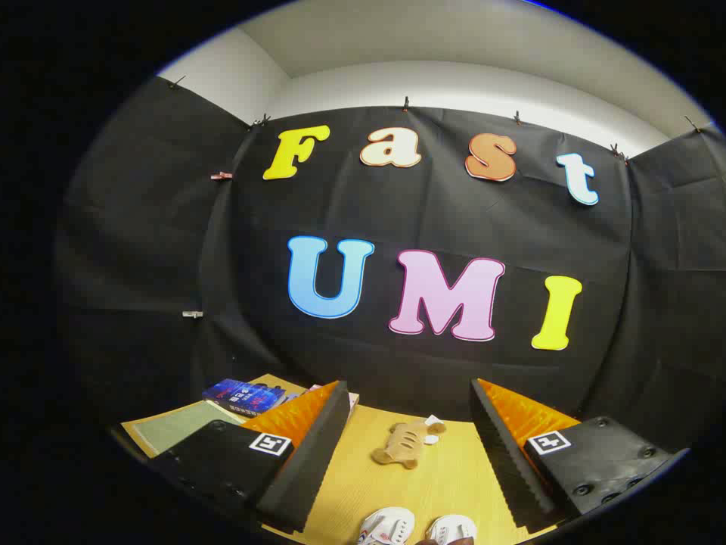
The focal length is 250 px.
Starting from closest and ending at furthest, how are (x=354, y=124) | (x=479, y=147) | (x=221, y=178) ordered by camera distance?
1. (x=479, y=147)
2. (x=354, y=124)
3. (x=221, y=178)

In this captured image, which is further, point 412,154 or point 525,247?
point 412,154

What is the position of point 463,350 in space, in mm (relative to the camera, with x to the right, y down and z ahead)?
(321, 297, 729)

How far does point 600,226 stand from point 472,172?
0.562m

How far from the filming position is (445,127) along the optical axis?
79.9 centimetres

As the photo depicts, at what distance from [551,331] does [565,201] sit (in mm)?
558

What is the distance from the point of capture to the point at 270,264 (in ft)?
3.200

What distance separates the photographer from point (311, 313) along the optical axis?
0.897 meters

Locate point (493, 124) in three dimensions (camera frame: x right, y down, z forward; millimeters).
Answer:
(488, -718, 743)

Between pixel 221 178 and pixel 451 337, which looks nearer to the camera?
pixel 451 337

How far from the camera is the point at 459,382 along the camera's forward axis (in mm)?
718

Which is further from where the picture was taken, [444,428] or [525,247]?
[525,247]

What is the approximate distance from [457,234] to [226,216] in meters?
1.075

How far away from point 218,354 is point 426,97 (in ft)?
5.489

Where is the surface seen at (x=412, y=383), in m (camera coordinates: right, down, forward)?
(0.155, 0.439, 0.765)

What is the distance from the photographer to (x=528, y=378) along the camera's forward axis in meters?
0.651

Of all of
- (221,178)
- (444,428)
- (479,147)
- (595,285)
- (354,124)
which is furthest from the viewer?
(221,178)

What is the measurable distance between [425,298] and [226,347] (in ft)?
3.126

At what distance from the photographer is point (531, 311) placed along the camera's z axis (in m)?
0.675

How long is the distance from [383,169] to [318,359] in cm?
85.0

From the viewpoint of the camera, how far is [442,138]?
0.804 m

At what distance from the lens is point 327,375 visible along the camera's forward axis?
2.845 feet

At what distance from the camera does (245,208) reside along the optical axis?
1.056 m
